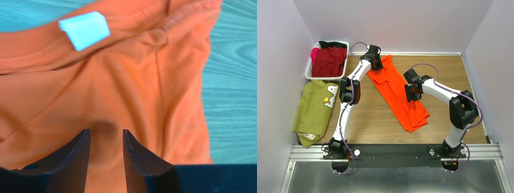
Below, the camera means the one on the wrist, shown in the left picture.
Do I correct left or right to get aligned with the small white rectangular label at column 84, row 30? left
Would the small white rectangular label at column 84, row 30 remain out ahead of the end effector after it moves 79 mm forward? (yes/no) no
